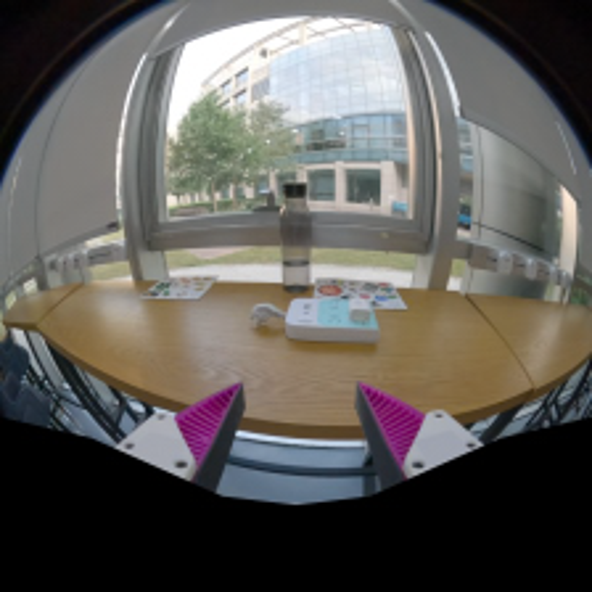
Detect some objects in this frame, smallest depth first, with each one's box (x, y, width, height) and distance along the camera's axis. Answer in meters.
1. white charger adapter: [349, 299, 24, 23]; 0.369 m
2. white power strip: [285, 299, 96, 45]; 0.390 m
3. clear water bottle: [280, 182, 32, 111]; 0.476 m
4. colorful sticker sheet: [314, 278, 93, 31]; 0.533 m
5. colorful sticker sheet: [143, 275, 74, 24]; 0.601 m

